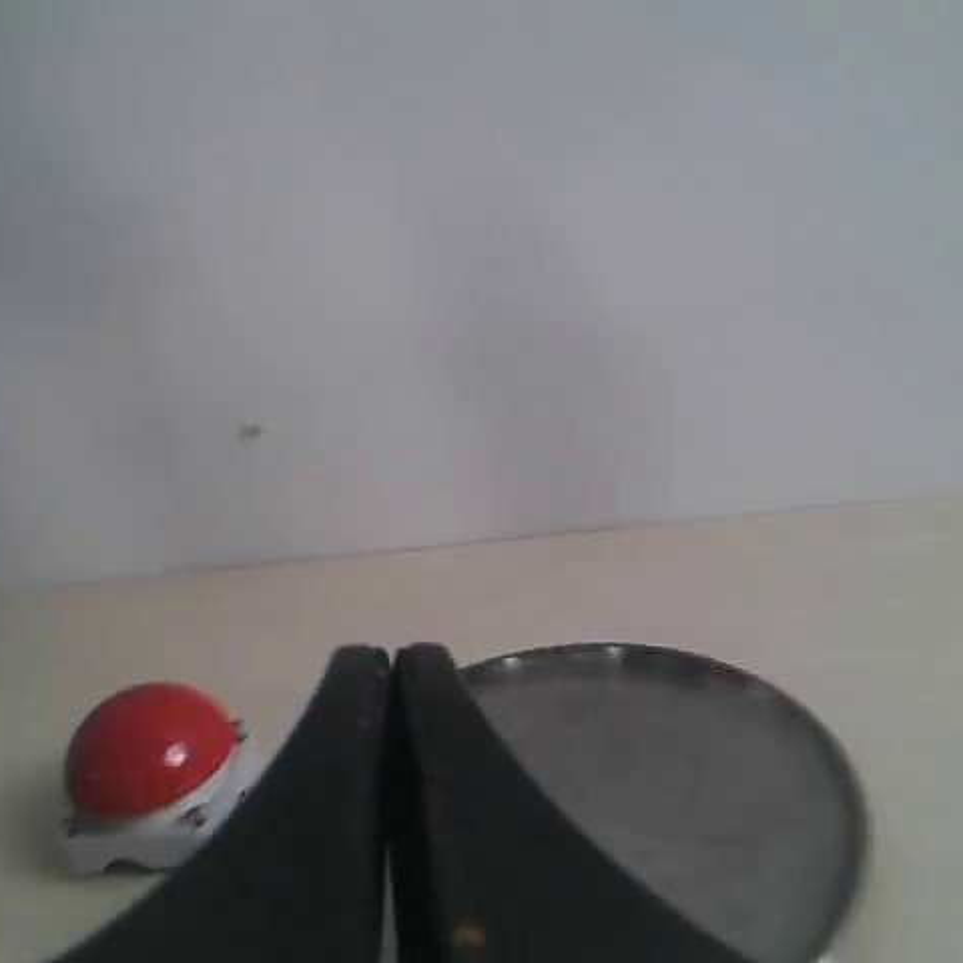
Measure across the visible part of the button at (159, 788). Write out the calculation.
Physical size ≈ 9.1 cm
Edge pixels: (159, 683), (159, 869)
Size in the image = 869 - 683 = 186 px
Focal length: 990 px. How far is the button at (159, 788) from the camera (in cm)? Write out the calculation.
Depth = focal length · physical size / size in the image = 990 · 9.1 / 186 = 48.4 cm
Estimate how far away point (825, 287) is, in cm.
64.5
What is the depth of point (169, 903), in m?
0.067
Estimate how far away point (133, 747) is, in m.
0.492
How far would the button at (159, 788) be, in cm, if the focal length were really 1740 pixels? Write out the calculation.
Depth = focal length · physical size / size in the image = 1740 · 9.1 / 186 = 85.1 cm
